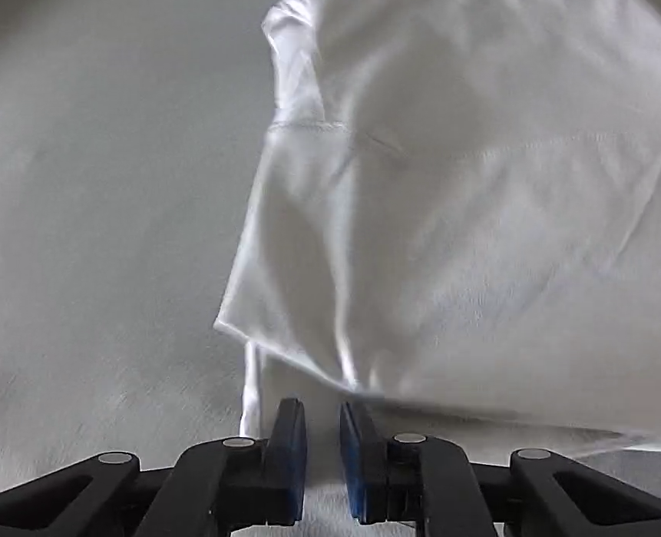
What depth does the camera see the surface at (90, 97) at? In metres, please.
It's 0.318 m away.
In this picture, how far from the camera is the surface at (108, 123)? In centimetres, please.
29.6 cm or so.
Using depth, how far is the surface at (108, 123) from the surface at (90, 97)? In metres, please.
Best guess: 0.040 m.
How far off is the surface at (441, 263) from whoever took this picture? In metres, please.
I'd say 0.195 m.
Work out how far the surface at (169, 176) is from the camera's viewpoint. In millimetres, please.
257 mm from the camera.
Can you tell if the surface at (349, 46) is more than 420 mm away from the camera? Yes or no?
no
